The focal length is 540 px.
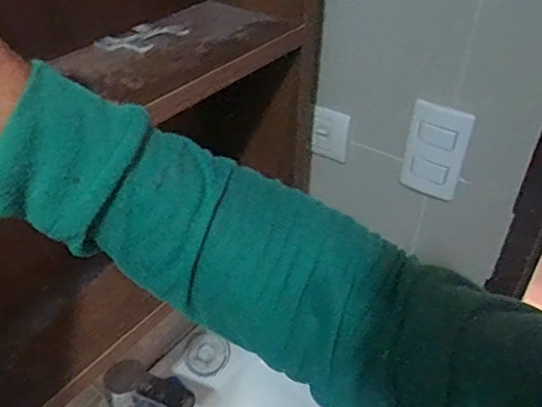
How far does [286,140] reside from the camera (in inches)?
25.22

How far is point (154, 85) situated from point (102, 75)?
48mm

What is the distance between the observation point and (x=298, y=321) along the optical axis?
31.9cm

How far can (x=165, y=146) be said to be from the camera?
0.274 meters

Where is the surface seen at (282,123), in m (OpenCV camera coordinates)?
(0.013, -0.091, 0.613)

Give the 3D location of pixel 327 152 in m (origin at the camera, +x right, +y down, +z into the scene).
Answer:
(0.073, -0.066, 0.704)

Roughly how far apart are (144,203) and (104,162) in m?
0.031

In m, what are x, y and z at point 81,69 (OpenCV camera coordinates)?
(-0.158, -0.112, 0.455)

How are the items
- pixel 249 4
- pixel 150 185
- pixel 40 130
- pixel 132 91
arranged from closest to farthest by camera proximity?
pixel 40 130 → pixel 150 185 → pixel 132 91 → pixel 249 4

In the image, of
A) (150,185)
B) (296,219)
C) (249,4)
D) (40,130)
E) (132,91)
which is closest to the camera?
(40,130)

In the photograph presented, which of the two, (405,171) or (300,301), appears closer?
(300,301)

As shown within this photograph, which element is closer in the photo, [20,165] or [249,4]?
[20,165]

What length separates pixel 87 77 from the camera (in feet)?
1.455

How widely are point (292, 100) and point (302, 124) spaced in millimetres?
65

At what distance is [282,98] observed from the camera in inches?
23.02

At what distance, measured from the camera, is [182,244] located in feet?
0.927

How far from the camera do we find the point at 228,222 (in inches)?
11.47

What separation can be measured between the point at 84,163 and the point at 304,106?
1.399 ft

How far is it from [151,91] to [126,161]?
194 millimetres

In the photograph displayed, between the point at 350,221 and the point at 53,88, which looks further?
the point at 350,221

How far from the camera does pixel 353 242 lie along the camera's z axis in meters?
0.323

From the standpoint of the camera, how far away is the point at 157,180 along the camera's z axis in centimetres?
26.6

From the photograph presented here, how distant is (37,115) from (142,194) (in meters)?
0.060
